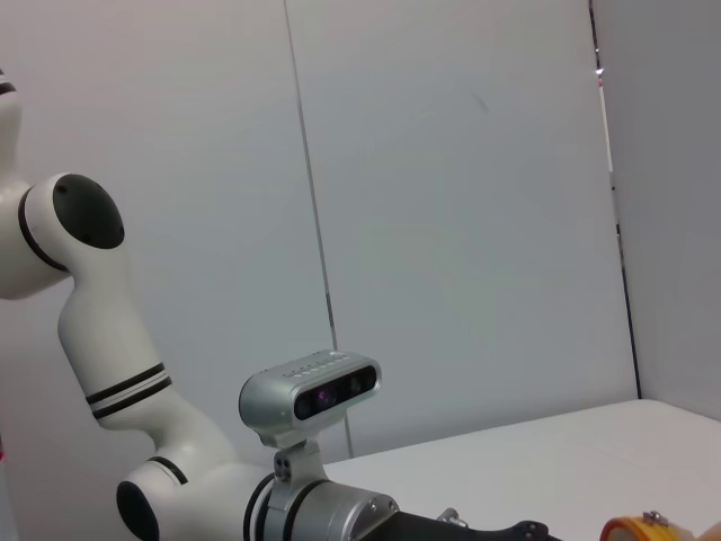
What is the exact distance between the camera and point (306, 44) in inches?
34.12

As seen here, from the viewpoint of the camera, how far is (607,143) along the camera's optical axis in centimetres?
94.8

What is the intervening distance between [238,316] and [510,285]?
37.0cm

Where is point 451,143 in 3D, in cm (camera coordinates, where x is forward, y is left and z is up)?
(91.1, -11.1, 17.2)

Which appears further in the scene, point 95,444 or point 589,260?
point 589,260

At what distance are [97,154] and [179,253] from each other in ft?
0.489

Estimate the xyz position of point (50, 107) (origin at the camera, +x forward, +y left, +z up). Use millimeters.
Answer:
(807, 372, 193)

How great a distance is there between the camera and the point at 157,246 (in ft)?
2.758

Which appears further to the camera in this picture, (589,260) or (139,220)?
(589,260)

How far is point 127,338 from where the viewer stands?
46.9 centimetres

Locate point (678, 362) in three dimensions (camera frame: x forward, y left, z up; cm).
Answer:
(88.3, -39.8, -11.6)

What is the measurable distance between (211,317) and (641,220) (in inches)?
22.66

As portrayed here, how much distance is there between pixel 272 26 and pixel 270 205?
0.222 metres

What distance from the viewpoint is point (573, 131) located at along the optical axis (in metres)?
0.942

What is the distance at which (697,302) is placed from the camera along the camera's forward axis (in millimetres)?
828

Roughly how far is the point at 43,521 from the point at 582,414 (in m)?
0.694

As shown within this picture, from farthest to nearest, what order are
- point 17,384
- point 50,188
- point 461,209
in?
1. point 461,209
2. point 17,384
3. point 50,188

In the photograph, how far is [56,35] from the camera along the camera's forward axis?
0.805 m

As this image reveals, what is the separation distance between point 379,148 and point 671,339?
0.453 m

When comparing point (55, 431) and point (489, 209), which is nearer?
point (55, 431)

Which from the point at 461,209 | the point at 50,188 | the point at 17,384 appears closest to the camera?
the point at 50,188

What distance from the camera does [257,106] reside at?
2.811ft

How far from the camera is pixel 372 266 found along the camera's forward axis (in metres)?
0.898
